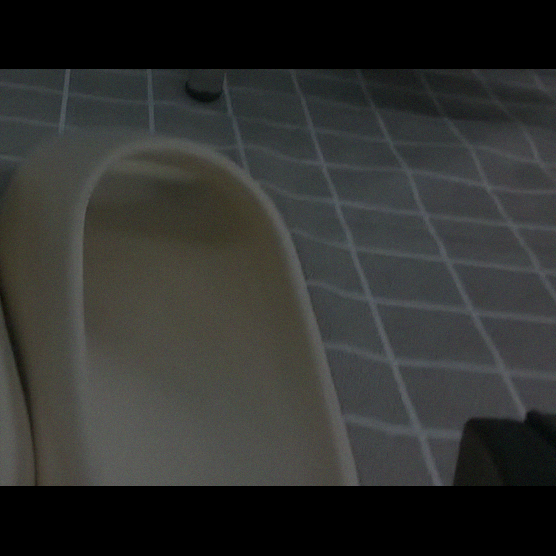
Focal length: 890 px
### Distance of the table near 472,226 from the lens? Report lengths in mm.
471 mm.

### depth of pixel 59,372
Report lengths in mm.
251 mm.

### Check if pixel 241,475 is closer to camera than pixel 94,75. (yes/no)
Yes.

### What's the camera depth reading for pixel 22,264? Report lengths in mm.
283 mm.

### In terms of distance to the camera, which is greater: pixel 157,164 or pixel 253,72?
Pixel 253,72.

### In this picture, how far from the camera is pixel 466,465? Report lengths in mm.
114 mm.

